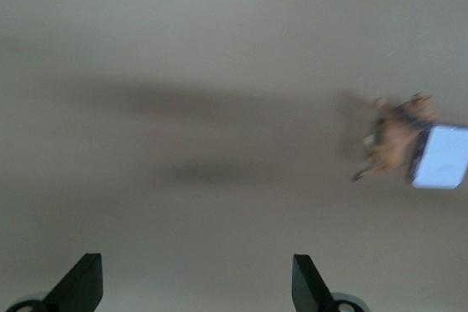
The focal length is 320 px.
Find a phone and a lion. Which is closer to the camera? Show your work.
Phone: at (445, 157), depth ≈ 43.1 cm
Lion: at (396, 137), depth ≈ 37.1 cm
Depths: 37.1 < 43.1
Closer to the camera: lion
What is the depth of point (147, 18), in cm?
33.6
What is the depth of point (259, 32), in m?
0.355
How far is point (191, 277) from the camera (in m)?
0.449
